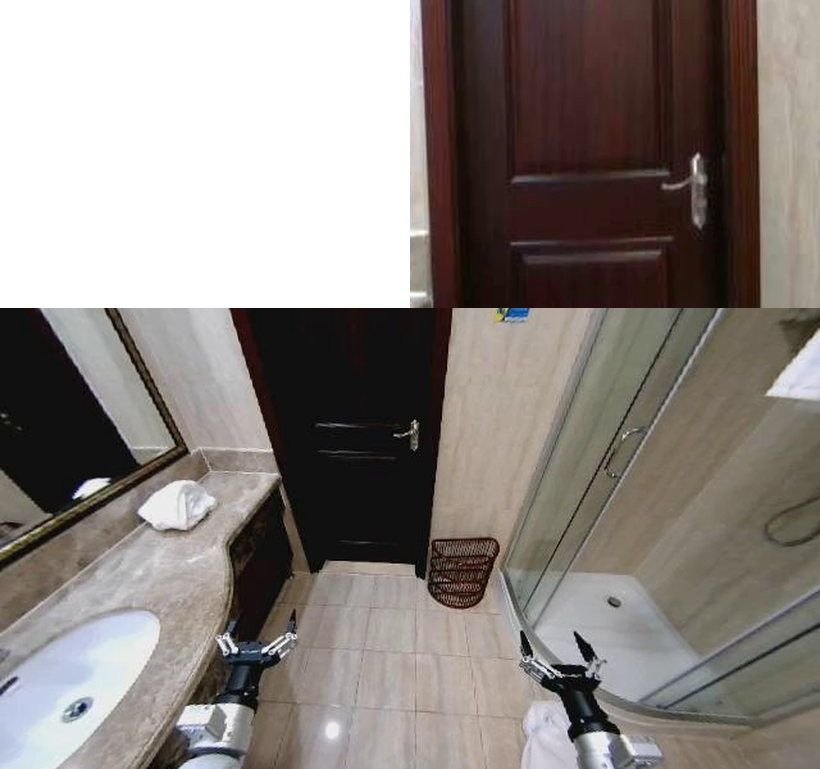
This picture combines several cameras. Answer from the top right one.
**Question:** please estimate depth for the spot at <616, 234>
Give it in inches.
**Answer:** about 52 in

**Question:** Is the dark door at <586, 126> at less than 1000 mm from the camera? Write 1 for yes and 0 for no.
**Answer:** 0

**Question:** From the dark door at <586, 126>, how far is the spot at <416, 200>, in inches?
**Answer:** about 19 in

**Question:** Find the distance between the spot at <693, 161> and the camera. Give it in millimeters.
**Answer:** about 1332 mm

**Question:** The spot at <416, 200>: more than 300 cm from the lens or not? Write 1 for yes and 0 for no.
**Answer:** 0

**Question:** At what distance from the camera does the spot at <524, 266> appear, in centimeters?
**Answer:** about 131 cm

